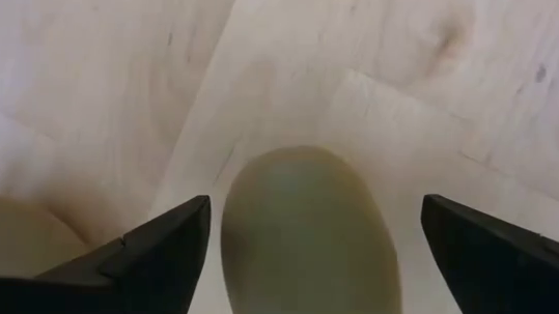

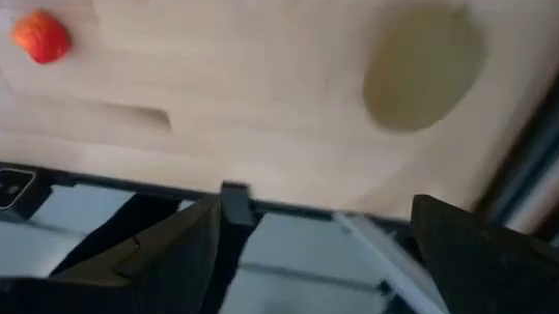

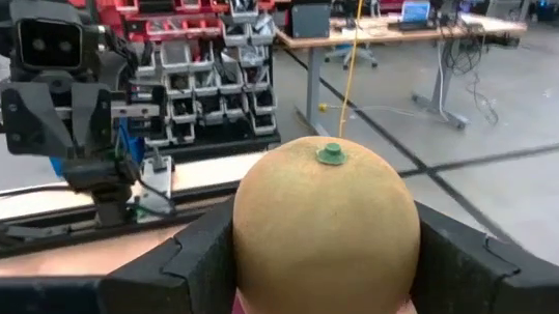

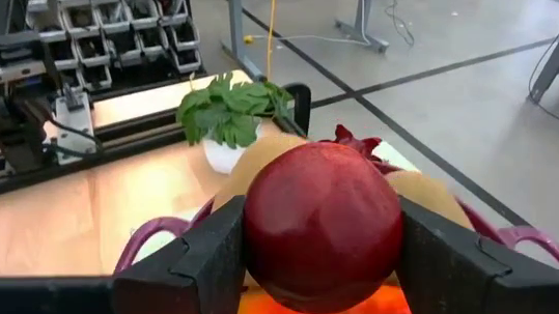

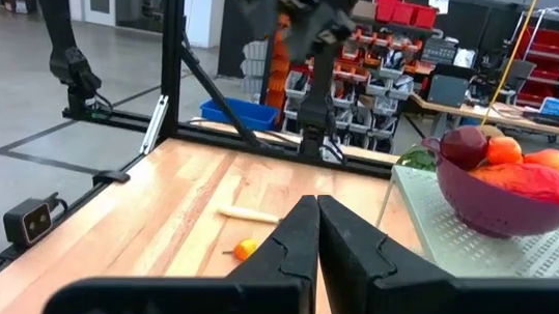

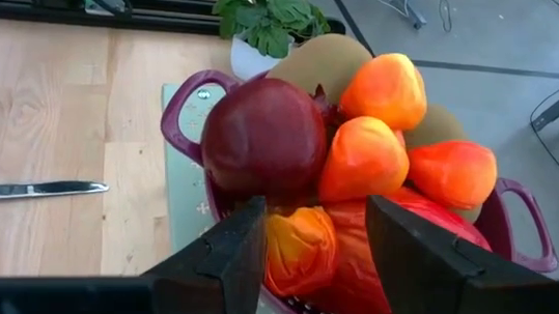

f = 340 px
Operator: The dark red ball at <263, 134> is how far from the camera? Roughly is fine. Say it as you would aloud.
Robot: one hundred ten millimetres
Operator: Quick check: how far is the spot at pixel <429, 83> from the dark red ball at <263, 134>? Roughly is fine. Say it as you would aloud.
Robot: two thousand four hundred thirty-three millimetres
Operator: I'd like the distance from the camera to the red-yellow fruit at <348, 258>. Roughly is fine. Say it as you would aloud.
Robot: one hundred twenty-one millimetres
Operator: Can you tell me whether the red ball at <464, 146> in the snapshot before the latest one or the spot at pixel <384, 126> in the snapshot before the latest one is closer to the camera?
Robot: the red ball at <464, 146> in the snapshot before the latest one
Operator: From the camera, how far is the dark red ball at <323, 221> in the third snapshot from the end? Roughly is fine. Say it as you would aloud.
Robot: eighty-one millimetres
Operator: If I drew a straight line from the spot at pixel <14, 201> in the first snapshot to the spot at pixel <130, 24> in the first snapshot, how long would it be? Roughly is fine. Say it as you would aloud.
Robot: eighty-nine millimetres
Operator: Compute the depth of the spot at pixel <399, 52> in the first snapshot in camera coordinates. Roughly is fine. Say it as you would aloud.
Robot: one hundred nineteen millimetres
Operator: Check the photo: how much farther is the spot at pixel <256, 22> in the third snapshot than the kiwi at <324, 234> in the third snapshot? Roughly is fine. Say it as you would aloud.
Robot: one thousand eight hundred eighty-nine millimetres
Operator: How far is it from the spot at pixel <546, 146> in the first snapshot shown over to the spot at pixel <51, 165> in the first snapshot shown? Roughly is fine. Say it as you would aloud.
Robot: one hundred ninety-nine millimetres
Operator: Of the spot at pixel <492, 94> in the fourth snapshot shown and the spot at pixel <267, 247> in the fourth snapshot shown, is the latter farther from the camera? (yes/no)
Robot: no
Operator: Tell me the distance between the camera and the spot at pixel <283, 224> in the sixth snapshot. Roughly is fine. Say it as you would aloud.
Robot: one hundred ten millimetres
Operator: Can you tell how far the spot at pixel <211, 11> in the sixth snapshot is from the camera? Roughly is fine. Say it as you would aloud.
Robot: five hundred fifty-two millimetres
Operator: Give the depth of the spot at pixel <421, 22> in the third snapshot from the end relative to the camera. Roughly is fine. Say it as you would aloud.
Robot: three thousand three hundred fifty-seven millimetres
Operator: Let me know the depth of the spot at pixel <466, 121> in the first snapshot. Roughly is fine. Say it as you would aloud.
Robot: one hundred eighteen millimetres
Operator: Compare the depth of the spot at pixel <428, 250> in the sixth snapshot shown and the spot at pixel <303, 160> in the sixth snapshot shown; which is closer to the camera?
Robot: the spot at pixel <428, 250> in the sixth snapshot shown
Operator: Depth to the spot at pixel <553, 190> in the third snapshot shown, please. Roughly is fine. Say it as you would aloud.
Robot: two thousand one millimetres
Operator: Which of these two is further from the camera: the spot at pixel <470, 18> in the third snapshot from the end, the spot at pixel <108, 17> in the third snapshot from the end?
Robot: the spot at pixel <470, 18> in the third snapshot from the end
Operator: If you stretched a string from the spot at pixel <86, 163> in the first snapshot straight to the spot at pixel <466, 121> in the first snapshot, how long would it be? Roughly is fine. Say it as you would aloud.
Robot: one hundred fifty-five millimetres
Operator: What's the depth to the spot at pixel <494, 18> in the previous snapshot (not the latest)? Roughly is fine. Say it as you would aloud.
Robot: three thousand nine hundred thirty-three millimetres
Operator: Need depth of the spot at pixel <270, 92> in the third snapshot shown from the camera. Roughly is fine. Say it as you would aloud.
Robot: two thousand two hundred twenty millimetres
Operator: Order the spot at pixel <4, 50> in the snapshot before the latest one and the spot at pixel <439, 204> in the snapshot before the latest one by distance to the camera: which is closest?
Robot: the spot at pixel <439, 204> in the snapshot before the latest one
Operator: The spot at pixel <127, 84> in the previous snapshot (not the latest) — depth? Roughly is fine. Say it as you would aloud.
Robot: three thousand six hundred thirteen millimetres
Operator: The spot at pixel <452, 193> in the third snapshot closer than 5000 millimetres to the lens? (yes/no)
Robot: yes
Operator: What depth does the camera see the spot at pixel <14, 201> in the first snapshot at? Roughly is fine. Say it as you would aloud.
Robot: one hundred forty millimetres
